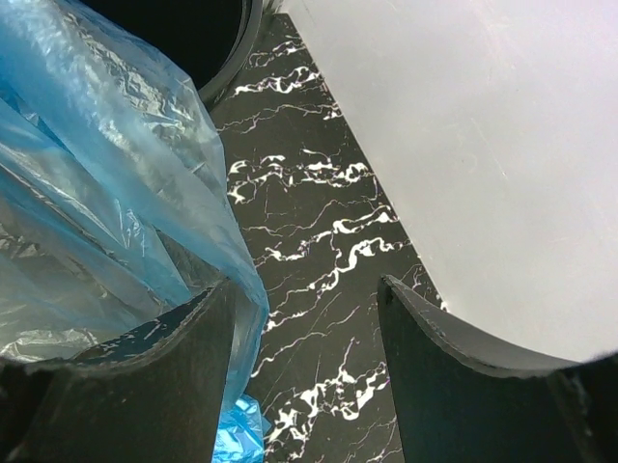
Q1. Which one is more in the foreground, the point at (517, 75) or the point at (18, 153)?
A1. point at (18, 153)

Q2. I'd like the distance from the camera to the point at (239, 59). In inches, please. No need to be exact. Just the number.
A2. 7

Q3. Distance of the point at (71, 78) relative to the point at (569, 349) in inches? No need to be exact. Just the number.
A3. 20

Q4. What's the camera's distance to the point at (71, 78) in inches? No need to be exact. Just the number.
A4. 4

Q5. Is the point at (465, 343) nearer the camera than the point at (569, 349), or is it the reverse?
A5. point at (465, 343)

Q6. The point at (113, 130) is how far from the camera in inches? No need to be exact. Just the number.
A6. 4

